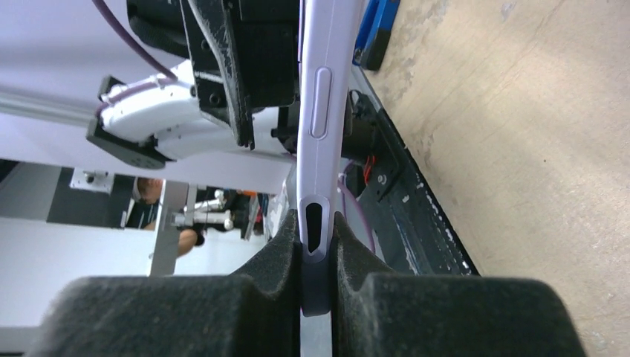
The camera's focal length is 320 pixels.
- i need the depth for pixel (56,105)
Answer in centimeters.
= 67.2
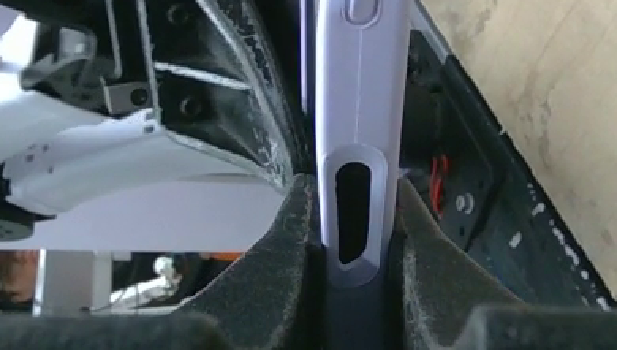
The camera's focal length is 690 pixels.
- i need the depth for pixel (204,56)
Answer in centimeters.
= 20.4
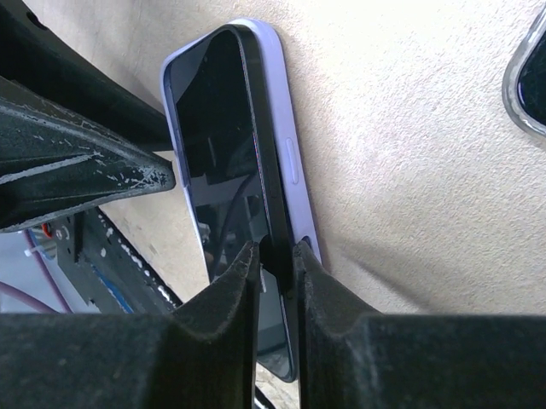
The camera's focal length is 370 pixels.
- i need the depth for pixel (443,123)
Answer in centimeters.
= 11.4
